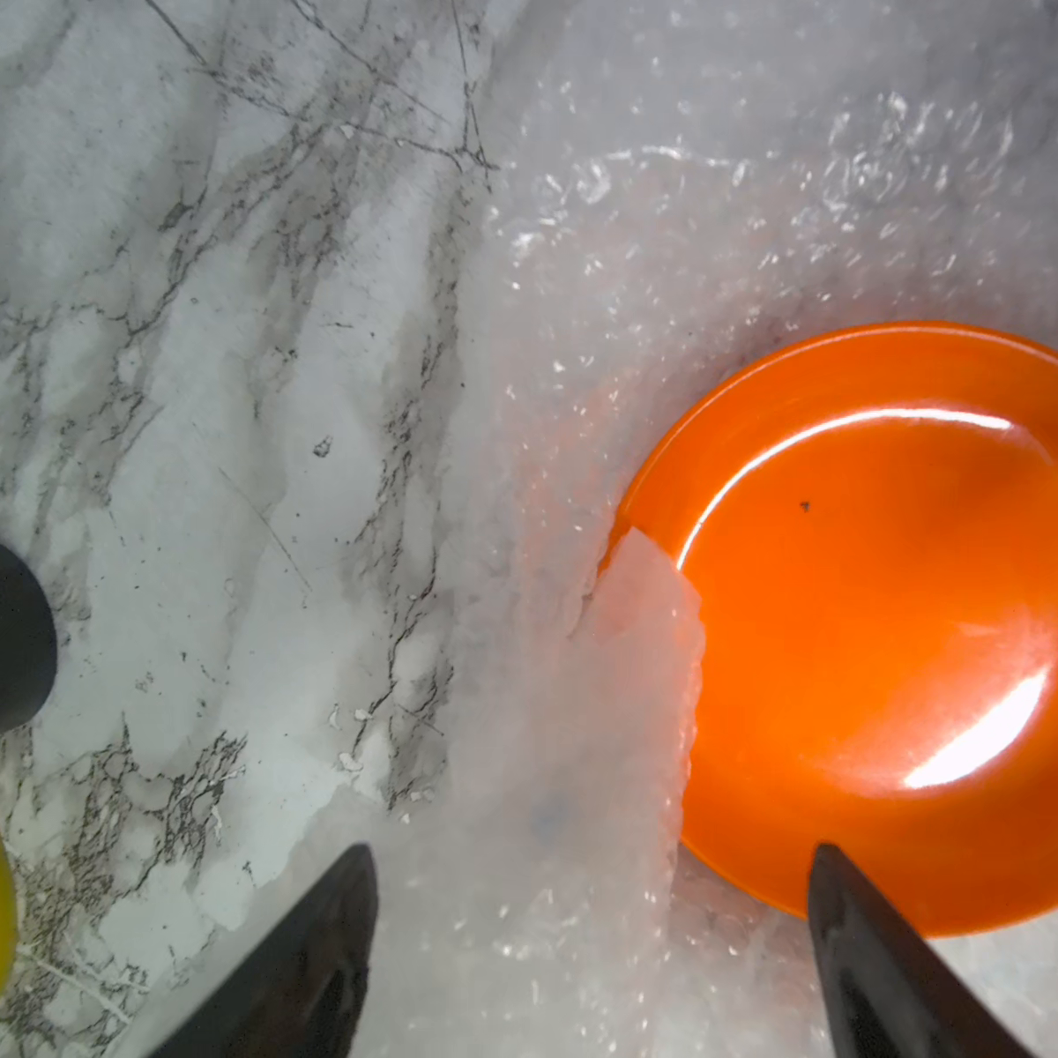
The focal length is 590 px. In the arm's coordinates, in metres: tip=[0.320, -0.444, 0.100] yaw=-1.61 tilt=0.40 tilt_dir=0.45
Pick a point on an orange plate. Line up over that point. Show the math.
Orange plate: pixel (938, 526)
Going straight down, the gripper lands at: (633, 679)
Offset right in the image ≈ 0.078 m
Offset up in the image ≈ 0.046 m
Image right, in the arm's axes = (cos(yaw), sin(yaw)) = (cos(-1.61), sin(-1.61)) = (-0.039, -0.999)
Image up, in the arm's axes = (-sin(yaw), cos(yaw)) = (0.999, -0.039)
Move = offset right * image right + offset up * image up = 0.078 * (-0.039, -0.999) + 0.046 * (0.999, -0.039) = (0.043, -0.080) m
Target = tip + move = (0.320, -0.444) + (0.043, -0.080) = (0.363, -0.524) m
Distance to move = sqrt(0.043^2 + (-0.080)^2) = 0.091 m
Already lined up (within 0.02 m)? 0.091 >= 0.02, so no
